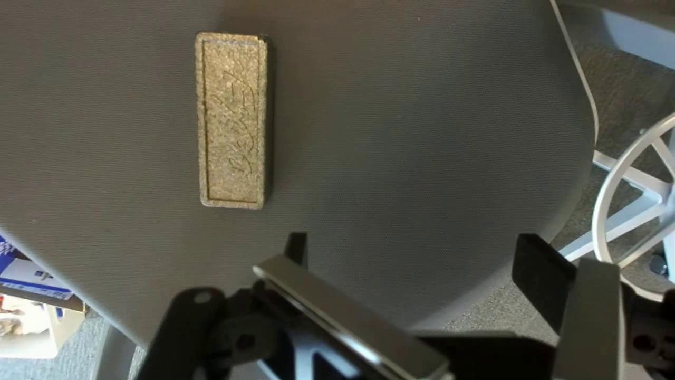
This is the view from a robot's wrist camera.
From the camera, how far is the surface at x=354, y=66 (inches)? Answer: Roughly 11.3 inches from the viewpoint.
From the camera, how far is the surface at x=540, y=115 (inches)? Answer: Roughly 11.6 inches from the viewpoint.
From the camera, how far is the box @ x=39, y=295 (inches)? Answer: Roughly 39.6 inches from the viewpoint.
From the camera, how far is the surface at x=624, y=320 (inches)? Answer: Roughly 3.7 inches from the viewpoint.
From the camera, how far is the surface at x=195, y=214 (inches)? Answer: Roughly 12.8 inches from the viewpoint.
